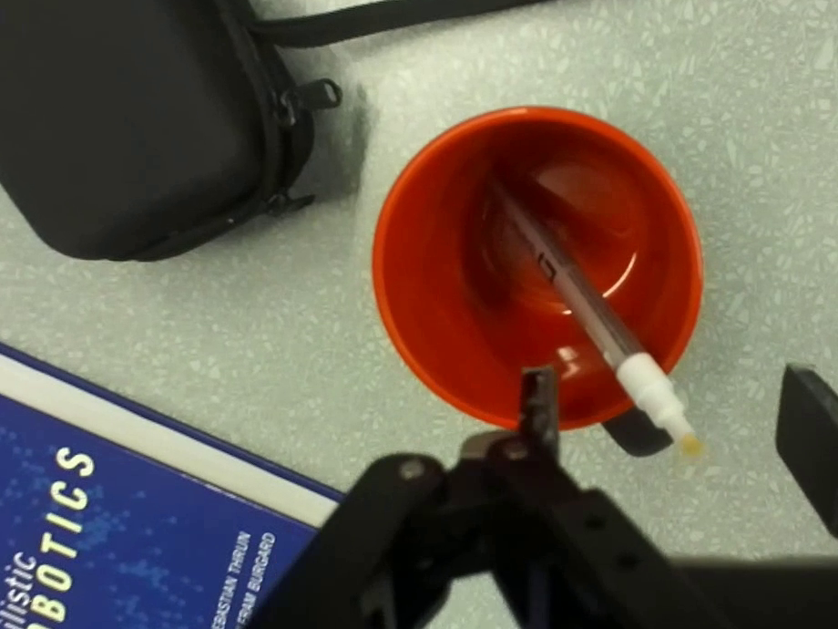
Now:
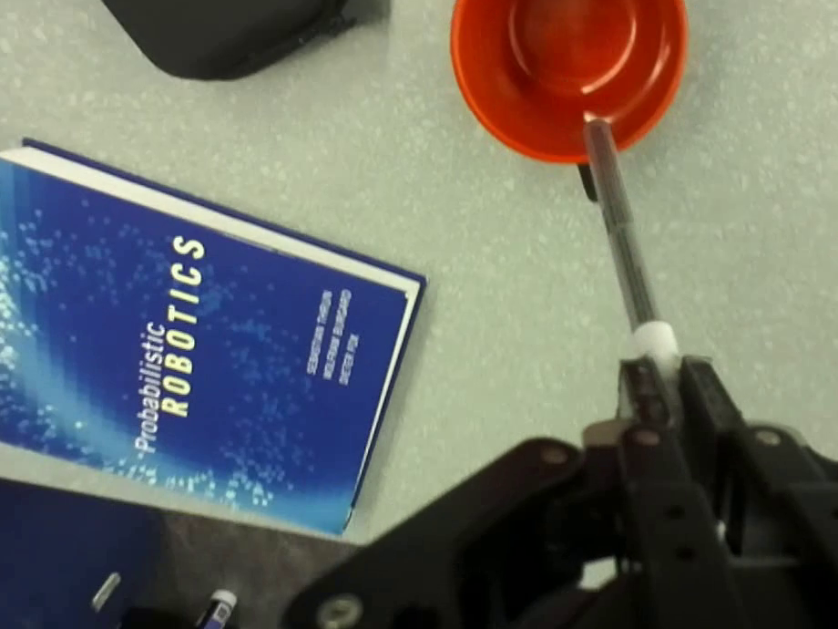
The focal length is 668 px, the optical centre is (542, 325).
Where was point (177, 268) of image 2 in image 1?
[58, 486]
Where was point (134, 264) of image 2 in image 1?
[6, 478]
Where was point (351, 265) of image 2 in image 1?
[281, 497]
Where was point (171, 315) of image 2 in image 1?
[46, 546]
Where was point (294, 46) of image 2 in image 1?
[225, 227]
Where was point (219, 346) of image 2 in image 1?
[101, 591]
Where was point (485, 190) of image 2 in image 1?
hidden
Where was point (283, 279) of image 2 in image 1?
[189, 510]
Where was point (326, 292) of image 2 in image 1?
[242, 533]
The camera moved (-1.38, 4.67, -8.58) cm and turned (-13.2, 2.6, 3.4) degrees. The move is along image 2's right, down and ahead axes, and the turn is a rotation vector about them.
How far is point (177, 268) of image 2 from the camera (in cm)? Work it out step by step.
Same point in image 1: (58, 486)
Lens distortion: small
Corrected for the turn = (58, 486) rotated by (13.2, -2.6, -3.4) degrees = (34, 361)
Parallax in x = 34 - 177 = -143 px
Pixels from centre = 34 - 542 = -508 px
Depth = (focal length · move right - pixels from centre · move ahead) / parallax = (668 · (-1.38) - (-508) · (-8.58)) / (-143) = (-921.84 - 4358.64) / (-143) = -5280.48 / (-143) = 36.9 cm
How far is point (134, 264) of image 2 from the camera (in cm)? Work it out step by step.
Same point in image 1: (6, 478)
Lens distortion: small
Corrected for the turn = (6, 478) rotated by (13.2, -2.6, -3.4) degrees = (-22, 357)
Parallax in x = -22 - 134 = -156 px
Pixels from centre = -22 - 542 = -564 px
Depth = (focal length · move right - pixels from centre · move ahead) / parallax = (668 · (-1.38) - (-564) · (-8.58)) / (-156) = (-921.84 - 4839.12) / (-156) = -5760.96 / (-156) = 36.9 cm
